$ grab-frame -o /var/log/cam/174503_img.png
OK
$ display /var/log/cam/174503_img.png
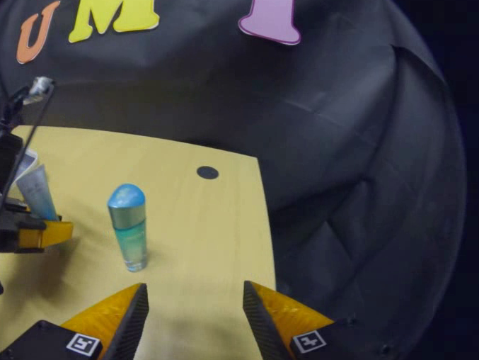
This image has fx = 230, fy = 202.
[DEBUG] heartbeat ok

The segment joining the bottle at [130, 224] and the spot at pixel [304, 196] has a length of sixty-eight centimetres.
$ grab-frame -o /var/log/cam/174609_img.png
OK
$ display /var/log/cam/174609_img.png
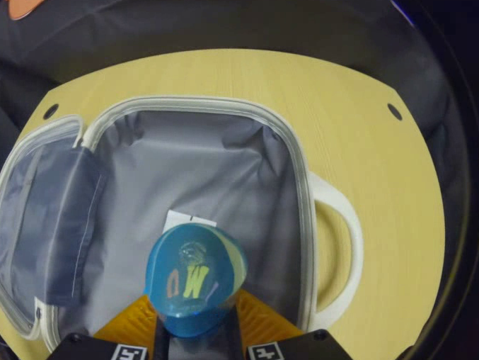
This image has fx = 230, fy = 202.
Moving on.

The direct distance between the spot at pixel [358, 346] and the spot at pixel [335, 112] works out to thirty-seven centimetres.
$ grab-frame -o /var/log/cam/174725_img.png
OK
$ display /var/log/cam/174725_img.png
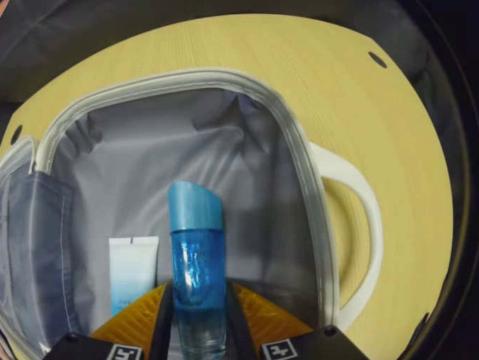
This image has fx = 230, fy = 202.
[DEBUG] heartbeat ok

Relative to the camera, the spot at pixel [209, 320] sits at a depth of twelve centimetres.
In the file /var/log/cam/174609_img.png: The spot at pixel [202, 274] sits eight centimetres from the camera.
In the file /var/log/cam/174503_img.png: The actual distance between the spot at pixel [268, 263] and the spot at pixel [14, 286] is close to forty-three centimetres.
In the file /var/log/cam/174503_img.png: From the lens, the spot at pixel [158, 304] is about twenty-six centimetres away.
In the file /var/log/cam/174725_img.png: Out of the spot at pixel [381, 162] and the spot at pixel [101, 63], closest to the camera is the spot at pixel [381, 162].
